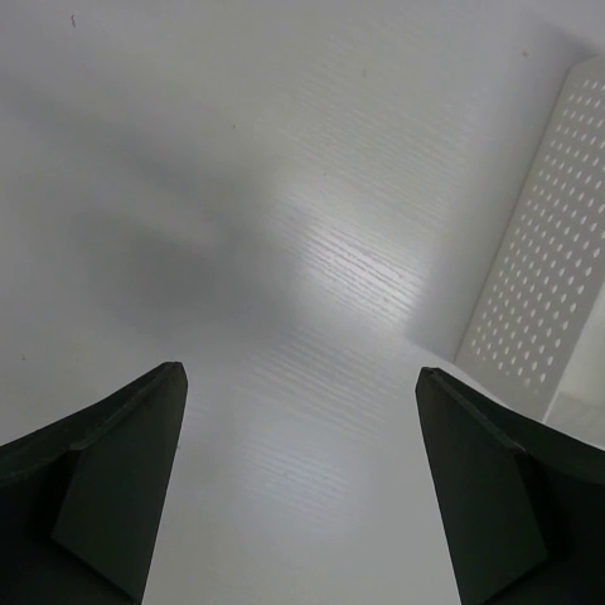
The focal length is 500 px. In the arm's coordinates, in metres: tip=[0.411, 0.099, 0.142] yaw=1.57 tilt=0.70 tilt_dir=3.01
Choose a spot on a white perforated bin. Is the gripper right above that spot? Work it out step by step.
White perforated bin: at (600, 240)
Where the gripper would land: (271, 303)
Error right in the picture ≈ 0.150 m
Error up in the picture ≈ 0.040 m
Picture right, in the arm's axes = (cos(yaw), sin(yaw)) = (cos(1.57), sin(1.57)) = (0.001, 1.000)
Picture up, in the arm's axes = (-sin(yaw), cos(yaw)) = (-1.000, 0.001)
Move = error right × picture right + error up × picture up = 0.150 × (0.001, 1.000) + 0.040 × (-1.000, 0.001) = (-0.040, 0.150) m
Target = tip + move = (0.411, 0.099) + (-0.040, 0.150) = (0.371, 0.249) m
Length of the move = √((-0.040)² + 0.150²) = 0.155 m
Lined up (within 0.02 m)? 0.155 ≥ 0.02, so no
